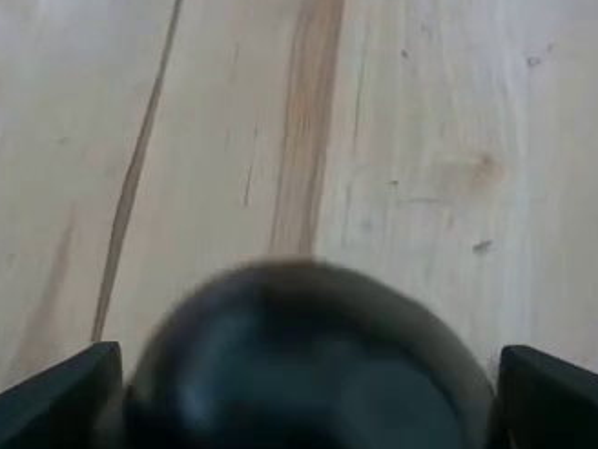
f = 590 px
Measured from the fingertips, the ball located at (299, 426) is 4 cm away.
